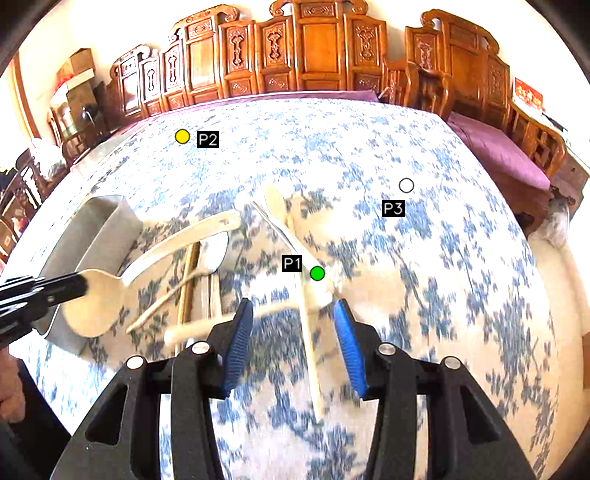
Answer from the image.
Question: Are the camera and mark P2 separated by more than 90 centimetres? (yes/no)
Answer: No

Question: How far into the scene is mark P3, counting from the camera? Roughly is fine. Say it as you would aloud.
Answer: Twenty-six centimetres

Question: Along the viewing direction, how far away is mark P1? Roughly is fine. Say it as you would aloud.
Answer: Nineteen centimetres

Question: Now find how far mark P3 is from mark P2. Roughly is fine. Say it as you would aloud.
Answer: Forty-nine centimetres

